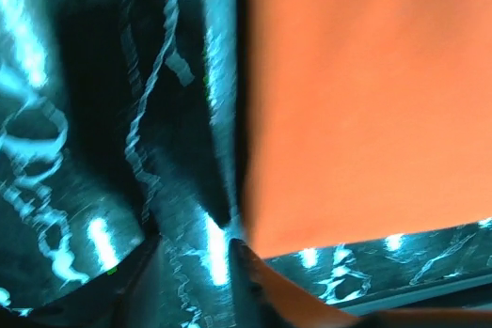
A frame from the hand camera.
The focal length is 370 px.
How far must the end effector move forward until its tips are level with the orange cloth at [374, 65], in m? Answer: 0.014 m.
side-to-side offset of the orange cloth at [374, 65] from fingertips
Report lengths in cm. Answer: 5.1 cm right.
